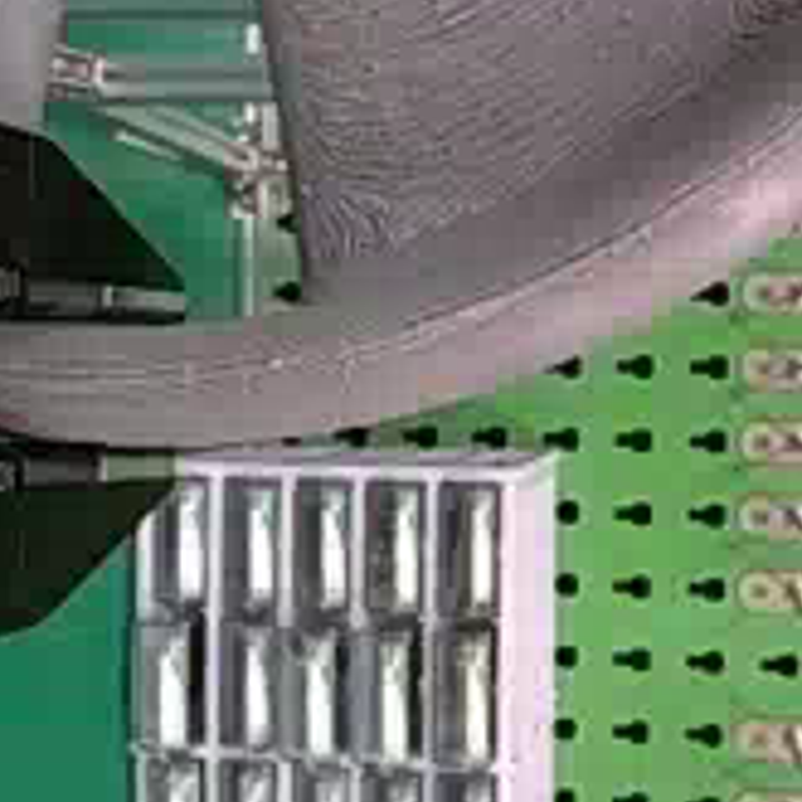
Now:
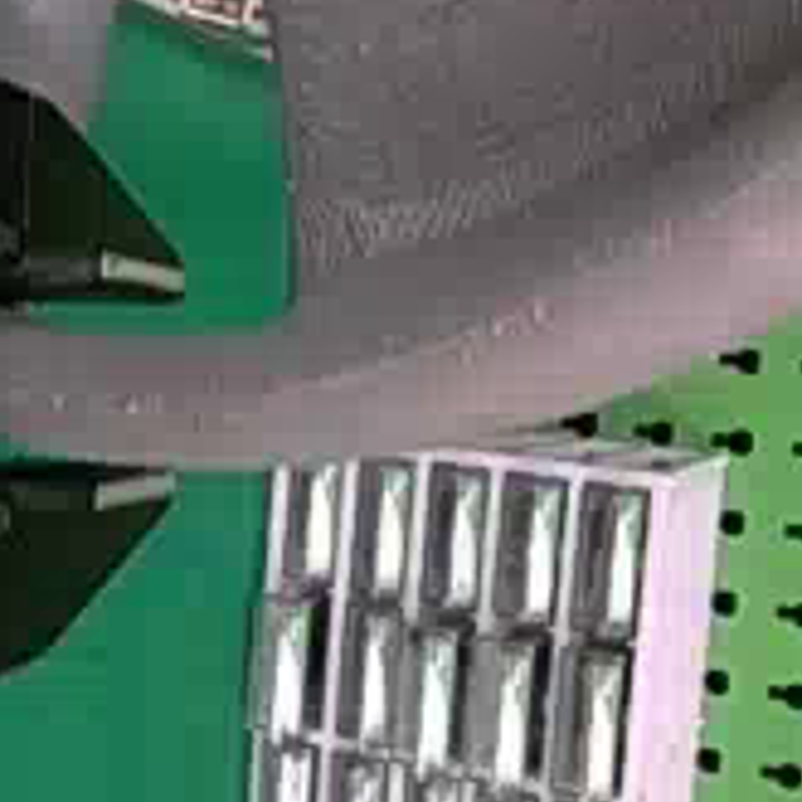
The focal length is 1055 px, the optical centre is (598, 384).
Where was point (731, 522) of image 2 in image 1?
[567, 511]
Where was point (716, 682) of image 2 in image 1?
[566, 657]
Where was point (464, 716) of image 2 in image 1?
[345, 710]
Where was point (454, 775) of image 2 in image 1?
[341, 764]
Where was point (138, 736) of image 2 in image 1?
[30, 768]
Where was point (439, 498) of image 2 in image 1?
[305, 511]
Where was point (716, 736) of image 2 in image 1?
[571, 705]
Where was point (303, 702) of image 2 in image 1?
[187, 720]
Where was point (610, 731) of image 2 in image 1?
[483, 701]
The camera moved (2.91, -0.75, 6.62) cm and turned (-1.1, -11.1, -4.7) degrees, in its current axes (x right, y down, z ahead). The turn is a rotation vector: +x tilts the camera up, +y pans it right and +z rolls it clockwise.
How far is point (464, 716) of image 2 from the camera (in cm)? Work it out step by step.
Match in image 1: (345, 710)
Lens distortion: small
Without the rotation = (345, 710) rotated by (1.1, 11.1, 4.7) degrees = (531, 666)
Disparity in x = 531 - 464 = 67 px
Pixels from centre = 531 - 598 = -67 px
Depth = (focal length * move right - pixels from centre * move ahead) / disparity = (1055 * 2.91 - (-67) * 6.62) / 67 = (3070.05 - (-443.54)) / 67 = 3513.59 / 67 = 52.4 cm
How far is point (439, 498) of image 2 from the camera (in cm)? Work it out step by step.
Match in image 1: (305, 511)
Lens distortion: small
Without the rotation = (305, 511) rotated by (1.1, 11.1, 4.7) degrees = (508, 471)
Disparity in x = 508 - 439 = 69 px
Pixels from centre = 508 - 598 = -90 px
Depth = (focal length * move right - pixels from centre * move ahead) / disparity = (1055 * 2.91 - (-90) * 6.62) / 69 = (3070.05 - (-595.8)) / 69 = 3665.85 / 69 = 53.1 cm
